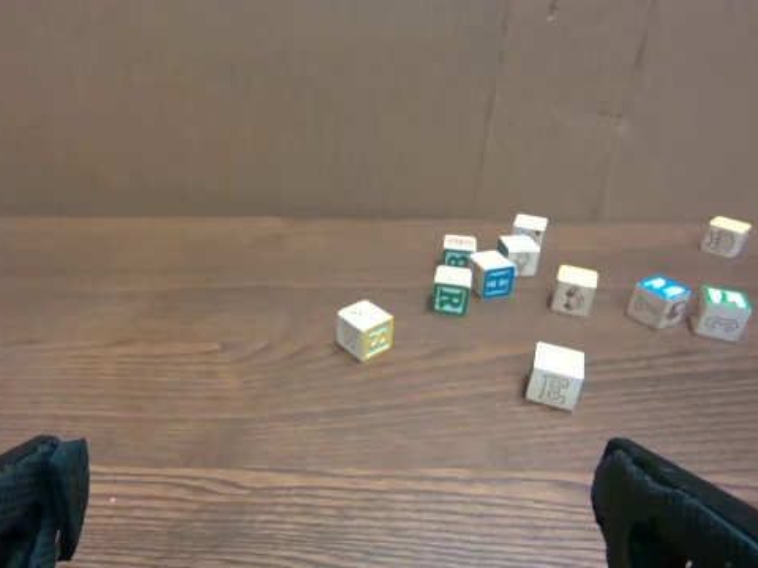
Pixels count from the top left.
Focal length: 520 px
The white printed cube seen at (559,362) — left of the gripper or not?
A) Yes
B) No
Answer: B)
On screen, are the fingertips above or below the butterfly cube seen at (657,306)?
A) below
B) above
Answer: A)
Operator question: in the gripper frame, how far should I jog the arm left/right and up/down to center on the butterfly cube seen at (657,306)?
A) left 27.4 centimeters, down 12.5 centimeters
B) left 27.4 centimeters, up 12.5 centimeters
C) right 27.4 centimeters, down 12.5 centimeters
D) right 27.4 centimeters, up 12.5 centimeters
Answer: C)
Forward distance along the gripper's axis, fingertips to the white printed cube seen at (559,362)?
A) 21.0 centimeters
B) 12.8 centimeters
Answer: A)
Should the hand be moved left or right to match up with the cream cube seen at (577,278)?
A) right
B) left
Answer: A)
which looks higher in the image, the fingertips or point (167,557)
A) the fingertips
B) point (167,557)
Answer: A)
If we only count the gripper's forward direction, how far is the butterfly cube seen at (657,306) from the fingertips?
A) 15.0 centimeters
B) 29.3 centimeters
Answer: B)
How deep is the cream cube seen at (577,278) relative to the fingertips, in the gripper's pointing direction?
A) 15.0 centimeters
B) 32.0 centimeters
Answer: B)
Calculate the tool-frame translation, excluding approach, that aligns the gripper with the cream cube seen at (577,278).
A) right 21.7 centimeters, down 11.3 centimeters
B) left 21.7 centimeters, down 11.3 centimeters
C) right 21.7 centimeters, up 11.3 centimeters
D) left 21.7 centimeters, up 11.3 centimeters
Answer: A)
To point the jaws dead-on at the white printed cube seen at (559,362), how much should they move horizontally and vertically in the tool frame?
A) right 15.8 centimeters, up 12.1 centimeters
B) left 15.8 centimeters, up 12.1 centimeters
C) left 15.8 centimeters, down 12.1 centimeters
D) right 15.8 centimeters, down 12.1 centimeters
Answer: D)
